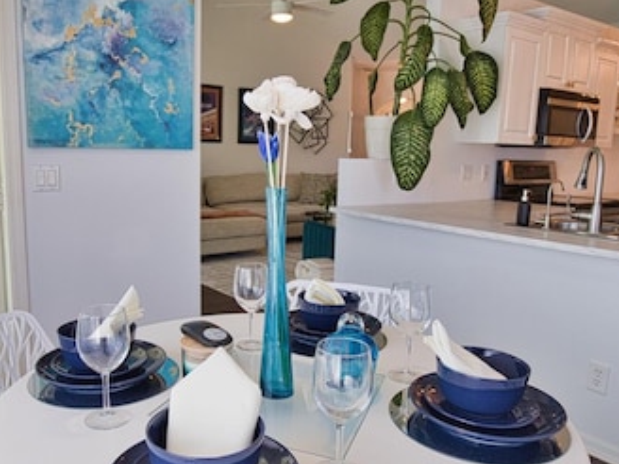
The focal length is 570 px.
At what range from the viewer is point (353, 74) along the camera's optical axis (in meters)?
8.17

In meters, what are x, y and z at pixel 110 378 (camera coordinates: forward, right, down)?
(1.15, -0.42, 0.30)

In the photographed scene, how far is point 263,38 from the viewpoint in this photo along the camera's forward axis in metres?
7.42

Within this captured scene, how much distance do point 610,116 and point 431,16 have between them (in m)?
1.98

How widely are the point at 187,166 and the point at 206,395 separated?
204 centimetres

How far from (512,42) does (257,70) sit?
4.60 meters

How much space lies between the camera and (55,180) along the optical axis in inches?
93.4

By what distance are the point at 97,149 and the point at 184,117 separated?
1.51 ft

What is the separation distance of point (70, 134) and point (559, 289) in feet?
7.12

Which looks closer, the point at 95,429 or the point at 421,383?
the point at 95,429

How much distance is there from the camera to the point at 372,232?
124 inches

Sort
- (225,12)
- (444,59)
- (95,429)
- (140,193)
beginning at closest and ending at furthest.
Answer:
(95,429), (140,193), (444,59), (225,12)

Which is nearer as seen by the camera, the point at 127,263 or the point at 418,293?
the point at 418,293

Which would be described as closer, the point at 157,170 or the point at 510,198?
the point at 157,170

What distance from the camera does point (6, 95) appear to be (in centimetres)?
221

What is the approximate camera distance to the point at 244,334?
152 centimetres

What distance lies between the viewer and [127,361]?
125 centimetres

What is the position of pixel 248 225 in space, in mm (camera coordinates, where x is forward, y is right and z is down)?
(6134, -683, -71)

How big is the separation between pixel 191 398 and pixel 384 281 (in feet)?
7.67

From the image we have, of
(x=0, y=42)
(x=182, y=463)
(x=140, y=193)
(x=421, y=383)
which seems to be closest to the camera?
(x=182, y=463)

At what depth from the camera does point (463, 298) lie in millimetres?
2802

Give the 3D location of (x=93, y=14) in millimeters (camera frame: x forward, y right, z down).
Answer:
(2387, -940, -943)

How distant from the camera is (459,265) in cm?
280
